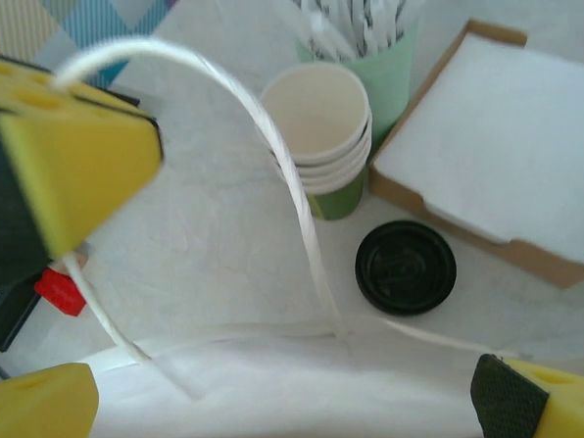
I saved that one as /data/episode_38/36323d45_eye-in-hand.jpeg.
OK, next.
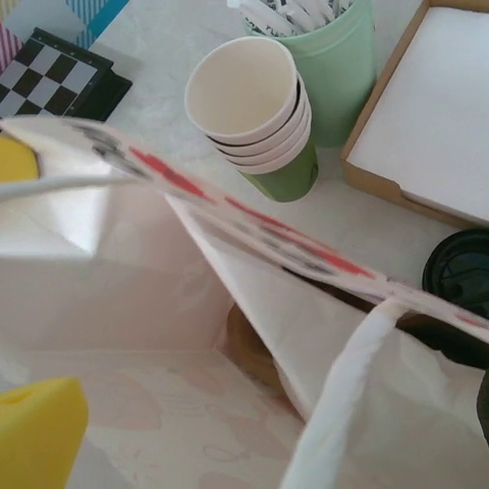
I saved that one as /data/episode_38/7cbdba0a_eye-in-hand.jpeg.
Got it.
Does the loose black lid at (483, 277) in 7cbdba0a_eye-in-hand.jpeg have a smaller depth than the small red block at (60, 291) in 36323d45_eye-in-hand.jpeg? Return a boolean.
true
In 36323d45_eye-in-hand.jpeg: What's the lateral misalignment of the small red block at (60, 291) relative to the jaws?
left by 26.4 centimetres
